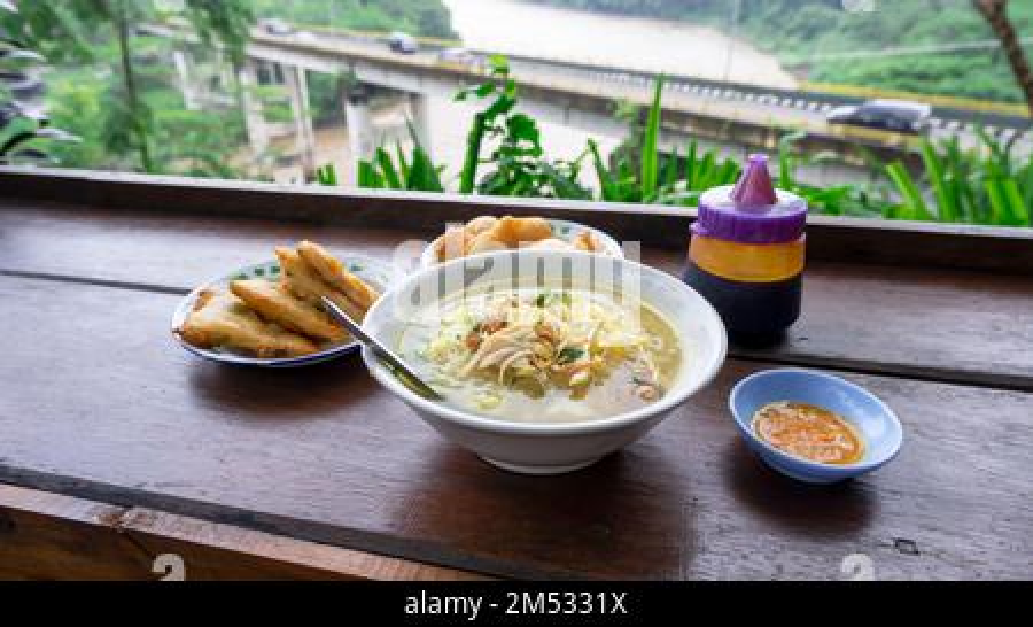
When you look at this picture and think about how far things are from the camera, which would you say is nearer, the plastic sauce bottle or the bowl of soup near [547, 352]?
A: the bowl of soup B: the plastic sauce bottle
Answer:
A
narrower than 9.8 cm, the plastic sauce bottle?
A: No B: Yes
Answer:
B
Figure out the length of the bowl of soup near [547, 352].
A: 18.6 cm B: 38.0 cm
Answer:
A
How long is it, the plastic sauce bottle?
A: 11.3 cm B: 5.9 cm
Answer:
A
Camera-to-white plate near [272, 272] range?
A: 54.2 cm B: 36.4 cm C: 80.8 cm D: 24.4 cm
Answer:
A
